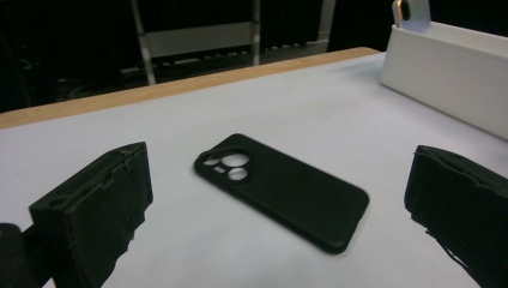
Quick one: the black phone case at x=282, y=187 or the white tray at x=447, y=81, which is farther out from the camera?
the white tray

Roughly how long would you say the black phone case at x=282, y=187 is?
6.3 inches

